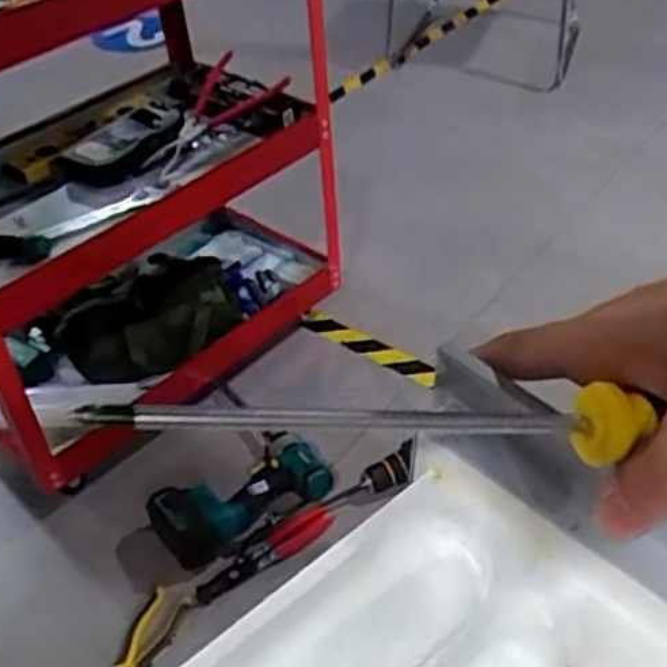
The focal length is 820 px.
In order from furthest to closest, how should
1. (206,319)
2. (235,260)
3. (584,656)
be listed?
(235,260)
(206,319)
(584,656)

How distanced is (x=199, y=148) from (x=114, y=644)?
77.4cm

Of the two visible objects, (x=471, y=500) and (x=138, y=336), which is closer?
(x=471, y=500)

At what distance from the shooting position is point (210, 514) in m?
1.144

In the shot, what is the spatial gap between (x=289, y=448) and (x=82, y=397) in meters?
0.339

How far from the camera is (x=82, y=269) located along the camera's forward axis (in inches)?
43.06

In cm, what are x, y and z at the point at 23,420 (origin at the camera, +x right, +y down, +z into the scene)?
(-41.8, 11.8, 111.6)

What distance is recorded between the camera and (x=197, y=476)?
1397mm

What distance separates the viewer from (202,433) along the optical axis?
55.37 inches

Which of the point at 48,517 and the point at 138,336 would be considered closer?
the point at 48,517

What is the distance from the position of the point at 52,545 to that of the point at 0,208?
509mm

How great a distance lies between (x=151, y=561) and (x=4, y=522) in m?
0.247

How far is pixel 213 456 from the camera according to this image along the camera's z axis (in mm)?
1408

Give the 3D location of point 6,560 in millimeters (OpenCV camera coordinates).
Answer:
(-479, 333, 1204)

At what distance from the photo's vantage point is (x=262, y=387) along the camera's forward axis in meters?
1.554

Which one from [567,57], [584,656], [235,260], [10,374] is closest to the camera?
[584,656]

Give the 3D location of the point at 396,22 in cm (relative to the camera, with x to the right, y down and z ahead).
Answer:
(16.3, -80.0, 215.2)

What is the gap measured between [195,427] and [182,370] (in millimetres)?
148

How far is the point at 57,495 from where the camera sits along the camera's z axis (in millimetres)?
1222

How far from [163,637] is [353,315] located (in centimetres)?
89.1

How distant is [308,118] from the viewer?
1.305m

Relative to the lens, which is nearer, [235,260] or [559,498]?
[559,498]

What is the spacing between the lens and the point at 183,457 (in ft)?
4.554
